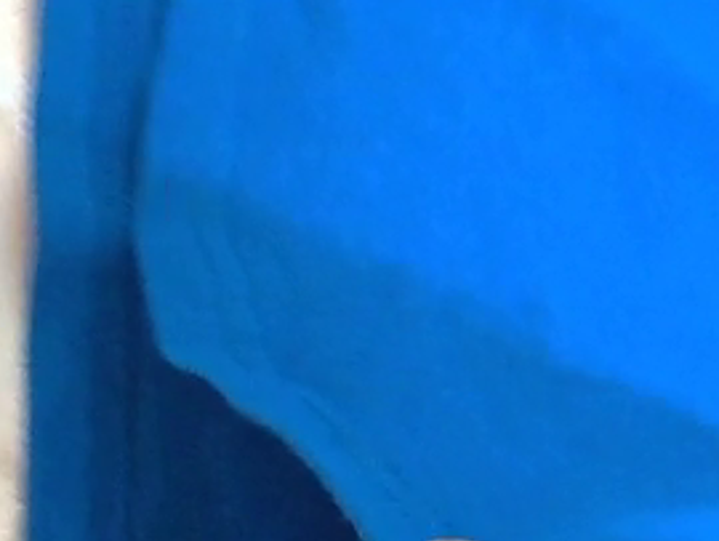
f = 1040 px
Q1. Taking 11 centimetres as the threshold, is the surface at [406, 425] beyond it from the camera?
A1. Yes.

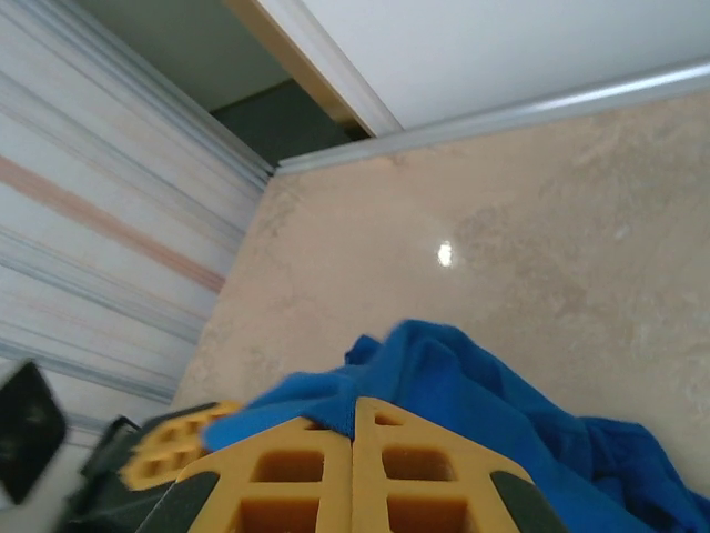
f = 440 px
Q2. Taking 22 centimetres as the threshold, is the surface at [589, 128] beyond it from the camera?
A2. Yes.

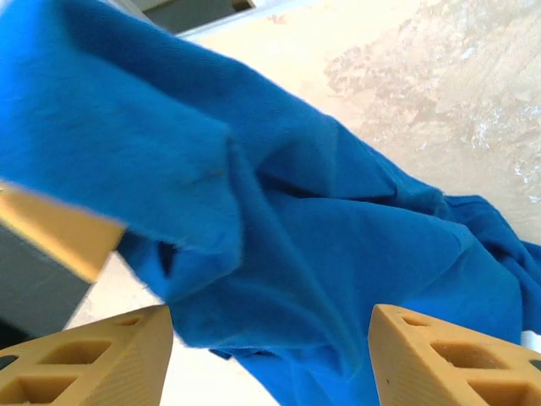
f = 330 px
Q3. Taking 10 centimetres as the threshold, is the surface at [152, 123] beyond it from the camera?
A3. No.

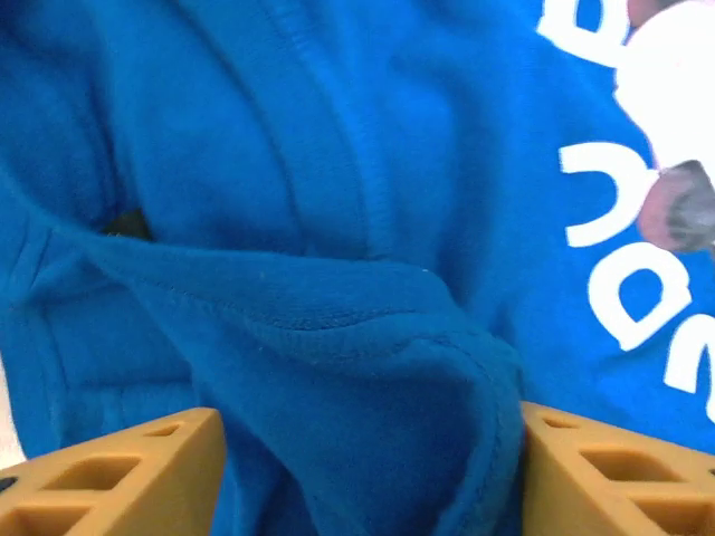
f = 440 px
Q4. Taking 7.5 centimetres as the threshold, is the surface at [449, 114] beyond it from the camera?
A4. Yes.

